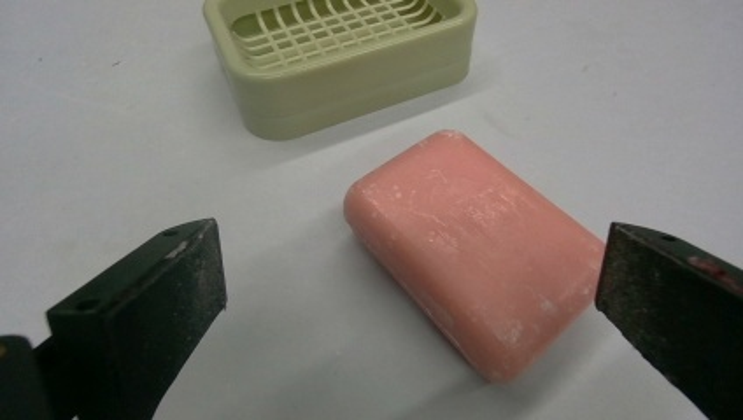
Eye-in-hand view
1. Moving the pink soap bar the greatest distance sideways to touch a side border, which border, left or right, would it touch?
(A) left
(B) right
(A) left
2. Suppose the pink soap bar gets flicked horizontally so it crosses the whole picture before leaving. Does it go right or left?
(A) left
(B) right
(A) left
